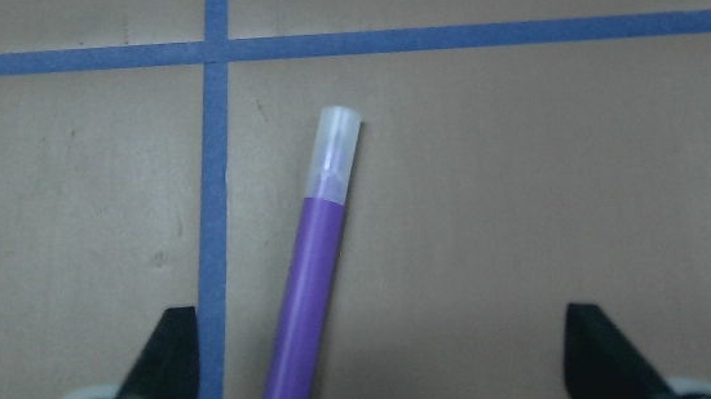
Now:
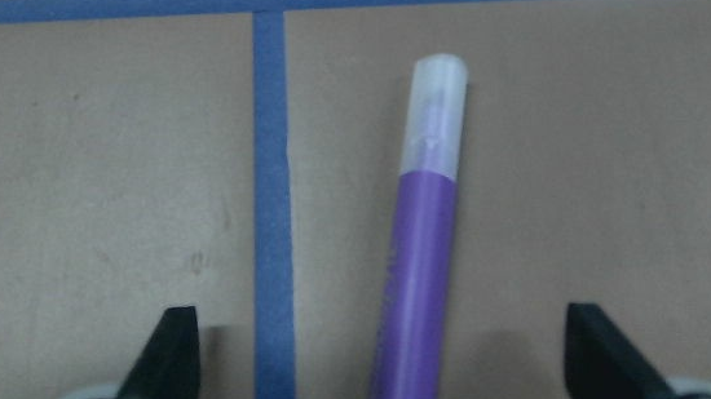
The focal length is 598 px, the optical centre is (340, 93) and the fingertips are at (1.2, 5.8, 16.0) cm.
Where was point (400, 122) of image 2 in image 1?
[308, 155]
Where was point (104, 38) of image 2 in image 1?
[92, 86]
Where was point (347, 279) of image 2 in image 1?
[264, 272]
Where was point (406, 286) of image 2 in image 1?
[298, 281]
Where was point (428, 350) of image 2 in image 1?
[311, 326]
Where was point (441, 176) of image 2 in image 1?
[330, 201]
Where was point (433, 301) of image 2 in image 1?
[320, 292]
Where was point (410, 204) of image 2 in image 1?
[307, 221]
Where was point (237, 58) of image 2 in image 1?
[190, 102]
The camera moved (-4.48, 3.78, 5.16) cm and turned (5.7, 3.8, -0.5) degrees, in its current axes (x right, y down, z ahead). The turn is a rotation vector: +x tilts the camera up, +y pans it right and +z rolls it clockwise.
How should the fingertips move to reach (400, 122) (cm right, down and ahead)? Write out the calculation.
Same point in image 1: (308, 155)
Lens distortion: small
With the camera's turn undone = (308, 155) rotated by (-5.7, -3.8, 0.5) degrees = (266, 216)
Shift in x = 266 − 400 = -134 px
Pixels from centre = 266 − 340 = -74 px
Depth = (focal length × move right − pixels from centre × move ahead) / shift = (598 × (-4.48) − (-74) × 5.16) / (-134) = (-2679.04 − (-381.84)) / (-134) = -2297.2 / (-134) = 17.1 cm
Right of the camera = (x − centre x) × depth / focal length = (400 − 340) × 17.1 / 598 = 1.7 cm
Down from the camera = (y − centre y) × depth / focal length = (122 − 93) × 17.1 / 598 = 0.8 cm
From the fingertips = (right, down, depth) − fingertips = (1.7, 0.8, 17.1) − (1.2, 5.8, 16.0) = (0.5, -5.0, 1.1) cm
Would the fingertips close on that exact spot? no
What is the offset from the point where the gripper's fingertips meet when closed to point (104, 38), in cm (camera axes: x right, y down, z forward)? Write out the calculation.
Same point in image 1: (92, 86)
Lens distortion: small
With the camera's turn undone = (92, 86) rotated by (-5.7, -3.8, 0.5) degrees = (43, 144)
Shift in y = 144 − 38 = 106 px
Pixels from centre = 144 − 93 = 51 px
Depth = (focal length × move down − pixels from centre × move ahead) / shift = (598 × 3.78 − 51 × 5.16) / 106 = (2260.44 − 263.16) / 106 = 1997.28 / 106 = 18.8 cm
Right of the camera = (x − centre x) × depth / focal length = (104 − 340) × 18.8 / 598 = -7.4 cm
Down from the camera = (y − centre y) × depth / focal length = (38 − 93) × 18.8 / 598 = -1.7 cm
From the fingertips = (right, down, depth) − fingertips = (-7.4, -1.7, 18.8) − (1.2, 5.8, 16.0) = (-8.6, -7.5, 2.8) cm
Would the fingertips close on that exact spot? no
